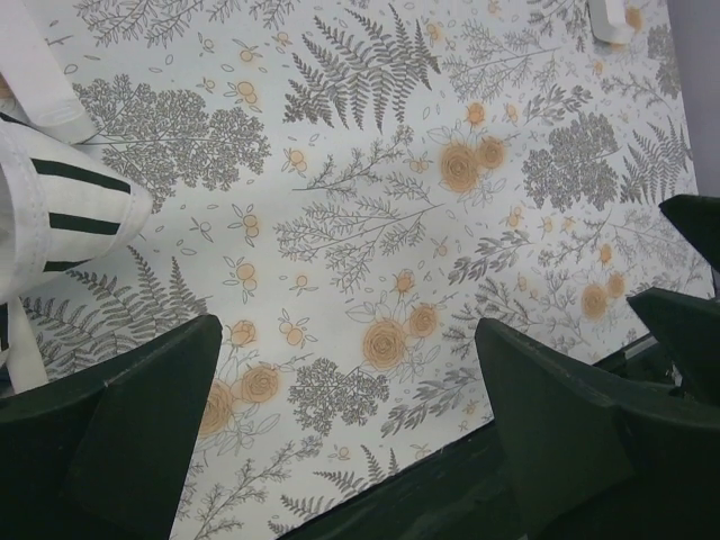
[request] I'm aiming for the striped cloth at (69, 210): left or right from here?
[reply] left
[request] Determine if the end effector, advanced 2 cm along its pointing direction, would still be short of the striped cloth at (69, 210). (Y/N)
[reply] Y
